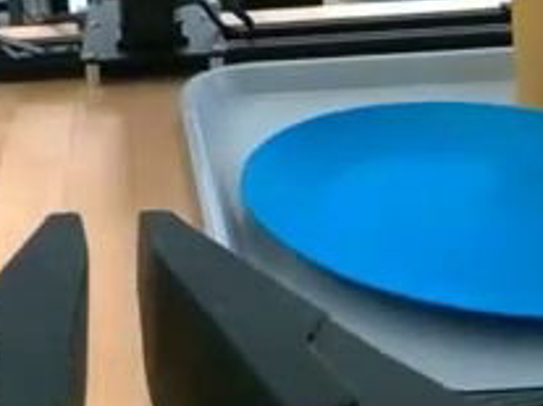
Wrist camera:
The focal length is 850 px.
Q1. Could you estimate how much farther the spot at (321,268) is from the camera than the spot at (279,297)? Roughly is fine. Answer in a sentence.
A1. Taking the spot at (279,297) as the reference, the spot at (321,268) is farther away by 35 centimetres.

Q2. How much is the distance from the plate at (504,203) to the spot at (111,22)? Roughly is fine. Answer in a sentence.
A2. Taking depth into account, the plate at (504,203) and the spot at (111,22) are 42 centimetres apart.

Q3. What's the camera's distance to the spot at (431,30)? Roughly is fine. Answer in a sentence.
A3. From where the picture was taken, the spot at (431,30) is about 81 centimetres away.

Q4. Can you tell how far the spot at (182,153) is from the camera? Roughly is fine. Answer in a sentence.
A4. From the viewpoint of this photo, the spot at (182,153) is 59 centimetres away.

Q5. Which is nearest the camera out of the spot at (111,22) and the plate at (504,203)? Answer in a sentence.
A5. Out of the spot at (111,22) and the plate at (504,203), closest to the camera is the plate at (504,203).

